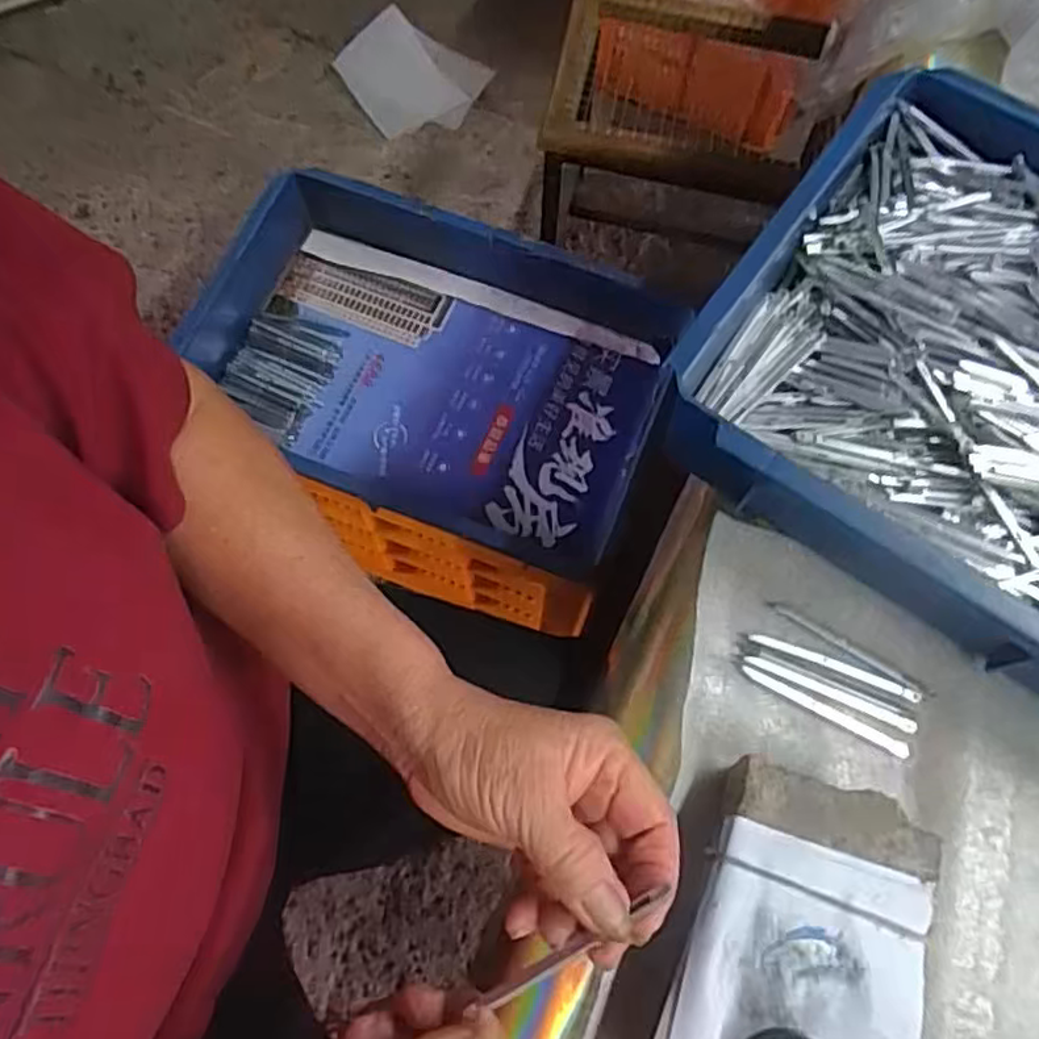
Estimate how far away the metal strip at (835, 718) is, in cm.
40.6
